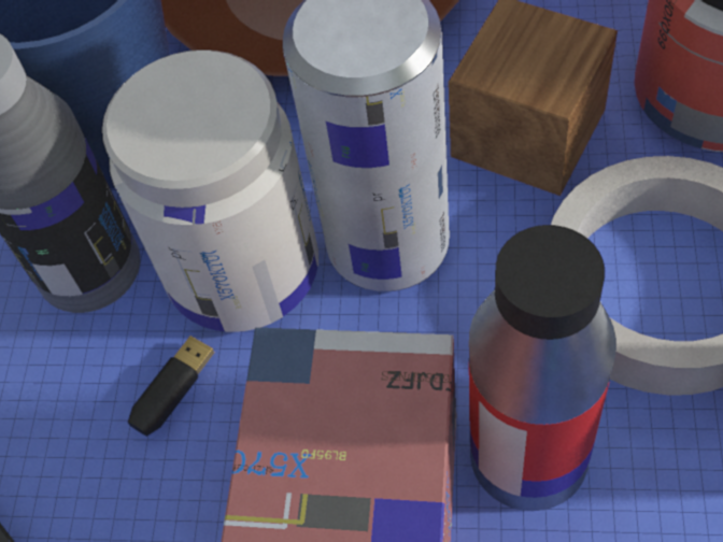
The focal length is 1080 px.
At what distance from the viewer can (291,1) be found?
0.548m

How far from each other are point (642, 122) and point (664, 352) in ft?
0.431

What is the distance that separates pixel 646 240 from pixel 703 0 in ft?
0.333

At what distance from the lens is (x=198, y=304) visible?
0.433 meters

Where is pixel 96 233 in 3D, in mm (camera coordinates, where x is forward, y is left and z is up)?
(432, 106, 15)

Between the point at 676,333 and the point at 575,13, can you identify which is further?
the point at 575,13

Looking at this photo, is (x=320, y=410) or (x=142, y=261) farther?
(x=142, y=261)

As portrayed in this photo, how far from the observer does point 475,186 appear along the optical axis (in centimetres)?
48.3

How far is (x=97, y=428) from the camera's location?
438 mm

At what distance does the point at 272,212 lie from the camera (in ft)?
1.296

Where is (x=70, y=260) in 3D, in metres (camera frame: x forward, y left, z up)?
(0.433, 0.117, 0.004)

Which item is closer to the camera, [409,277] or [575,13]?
[409,277]

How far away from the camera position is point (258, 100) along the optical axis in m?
0.381

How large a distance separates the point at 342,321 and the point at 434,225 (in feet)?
0.194

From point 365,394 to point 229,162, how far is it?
91mm

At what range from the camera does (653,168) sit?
0.451 m

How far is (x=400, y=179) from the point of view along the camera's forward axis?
15.32 inches

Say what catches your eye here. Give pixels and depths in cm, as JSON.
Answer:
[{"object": "bottle", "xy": [539, 368], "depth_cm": 31.4}, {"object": "jar", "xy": [213, 188], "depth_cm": 36.9}, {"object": "USB stick", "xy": [169, 386], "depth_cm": 43.4}]
